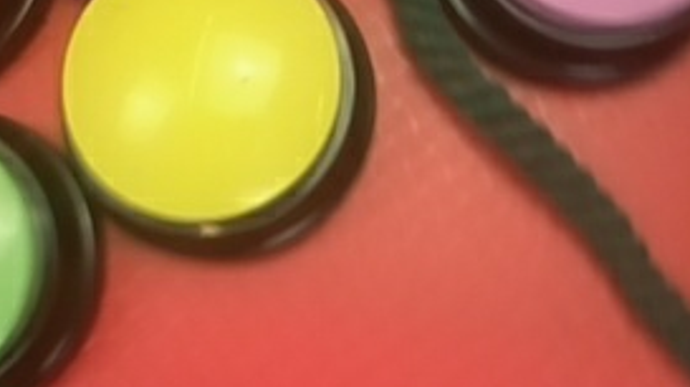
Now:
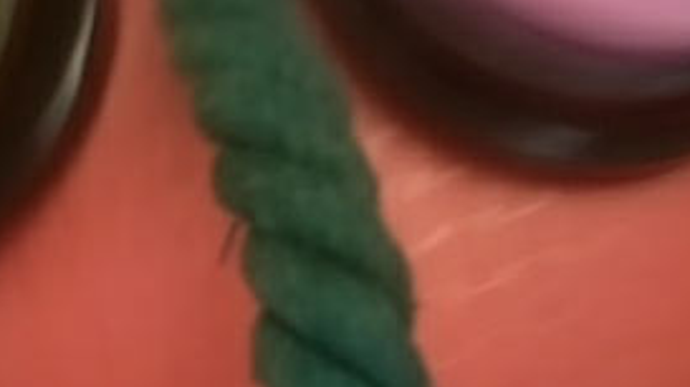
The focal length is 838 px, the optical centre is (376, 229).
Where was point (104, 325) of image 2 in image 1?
[402, 226]
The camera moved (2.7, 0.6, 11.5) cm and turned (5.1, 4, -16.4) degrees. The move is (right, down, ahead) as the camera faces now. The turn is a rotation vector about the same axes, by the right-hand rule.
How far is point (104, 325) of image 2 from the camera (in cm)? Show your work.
Same point in image 1: (402, 226)
Lens distortion: small
Corrected for the turn = (402, 226) rotated by (-5.1, -4, 16.4) degrees = (333, 299)
Shift in x = 333 - 104 = 229 px
Pixels from centre = 333 - 376 = -43 px
Depth = (focal length · move right - pixels from centre · move ahead) / shift = (838 · 2.7 - (-43) · 11.5) / 229 = (2262.6 - (-494.5)) / 229 = 2757.1 / 229 = 12.0 cm
